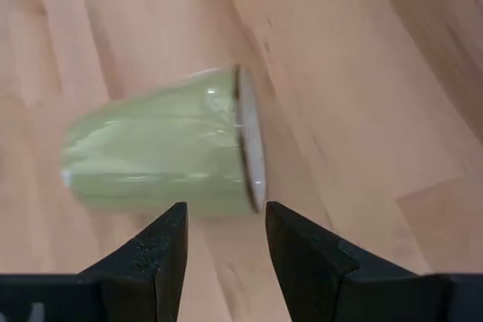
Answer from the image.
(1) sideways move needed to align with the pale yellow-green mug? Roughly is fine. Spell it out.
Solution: Left: three centimetres.
